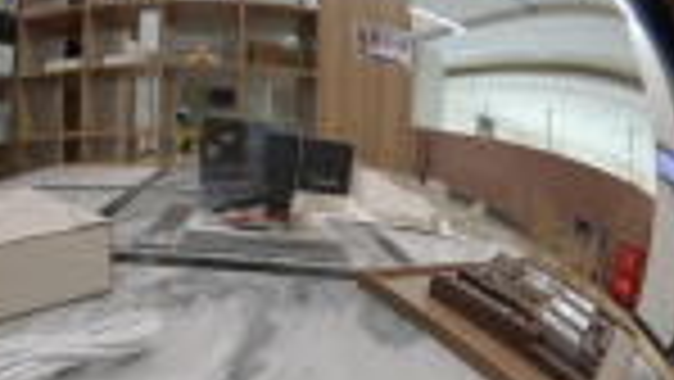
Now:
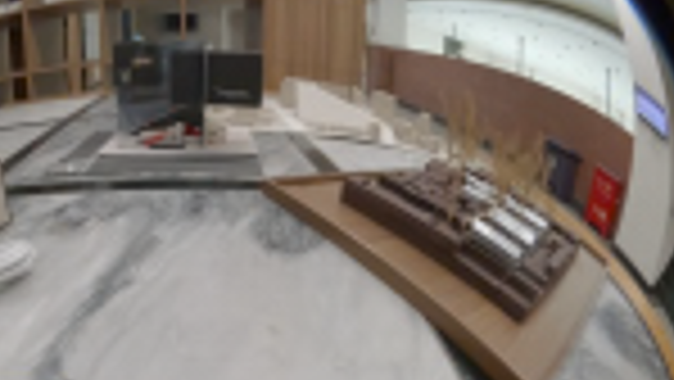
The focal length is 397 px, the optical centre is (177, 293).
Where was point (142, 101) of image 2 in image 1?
[223, 179]
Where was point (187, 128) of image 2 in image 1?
[268, 211]
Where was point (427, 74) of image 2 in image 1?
[463, 156]
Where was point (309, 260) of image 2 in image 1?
[415, 351]
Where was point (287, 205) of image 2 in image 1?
[382, 296]
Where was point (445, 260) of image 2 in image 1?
[522, 349]
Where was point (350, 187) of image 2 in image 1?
[438, 282]
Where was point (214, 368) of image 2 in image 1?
out of view
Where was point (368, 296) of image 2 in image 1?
out of view
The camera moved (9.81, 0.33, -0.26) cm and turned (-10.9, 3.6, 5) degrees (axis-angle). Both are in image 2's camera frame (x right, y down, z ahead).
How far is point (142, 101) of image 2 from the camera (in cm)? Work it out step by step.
Same point in image 1: (223, 179)
Lens distortion: too large to triangulate
Estimated depth ≈ 74.9 cm
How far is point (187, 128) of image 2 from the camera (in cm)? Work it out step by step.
Same point in image 1: (268, 211)
Lens distortion: too large to triangulate
Estimated depth ≈ 75.9 cm
